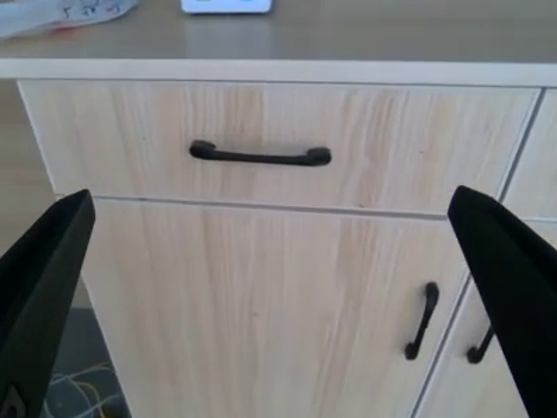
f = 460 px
| camera distance difference the point at <79, 327> vs the point at <504, 30> | 78.3cm |
| the point at <408, 37> z distance from camera | 43.4cm |
| the point at <533, 246> depth | 10.2cm |
| far object the point at <418, 248> vs the point at <254, 163> | The point at <418, 248> |
